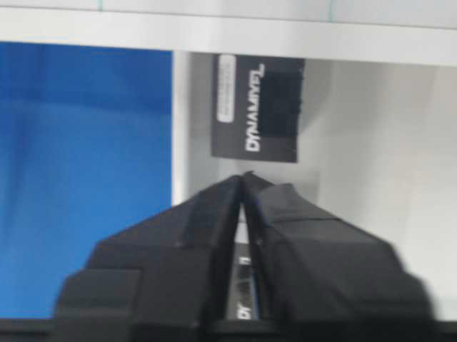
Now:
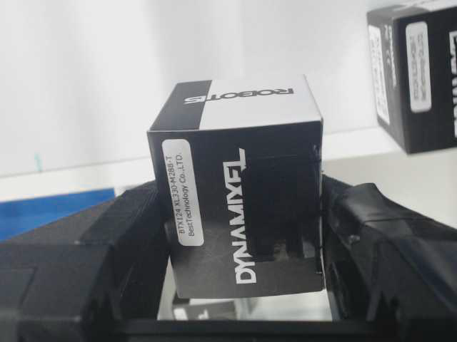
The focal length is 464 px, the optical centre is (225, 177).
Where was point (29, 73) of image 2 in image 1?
out of view
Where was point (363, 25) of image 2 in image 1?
out of view
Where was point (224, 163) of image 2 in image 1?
moved
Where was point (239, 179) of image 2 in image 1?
moved
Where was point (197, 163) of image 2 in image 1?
moved
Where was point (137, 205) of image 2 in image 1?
on the gripper
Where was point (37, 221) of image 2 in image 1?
[57, 113]
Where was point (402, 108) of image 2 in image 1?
out of view
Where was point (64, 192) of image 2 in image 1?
[117, 43]
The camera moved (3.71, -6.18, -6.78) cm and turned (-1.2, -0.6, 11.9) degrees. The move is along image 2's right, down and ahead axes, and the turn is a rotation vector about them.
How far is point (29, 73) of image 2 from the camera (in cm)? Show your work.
Match in image 1: out of view, so can't triangulate
Estimated depth ≈ 25.1 cm
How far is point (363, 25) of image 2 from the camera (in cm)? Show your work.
Match in image 1: out of view, so can't triangulate
Estimated depth ≈ 23.1 cm
